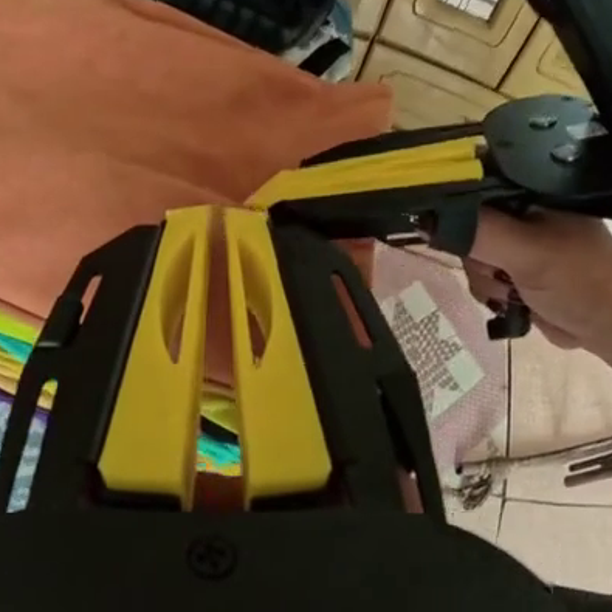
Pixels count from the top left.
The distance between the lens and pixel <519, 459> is 137 cm.
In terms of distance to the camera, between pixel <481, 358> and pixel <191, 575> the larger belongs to pixel <481, 358>.
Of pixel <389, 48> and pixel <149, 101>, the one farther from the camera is pixel <389, 48>.
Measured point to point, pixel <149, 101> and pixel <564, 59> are 148 cm apart.
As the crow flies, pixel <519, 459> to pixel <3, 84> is 163 cm.
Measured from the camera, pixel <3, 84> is 26 cm away.
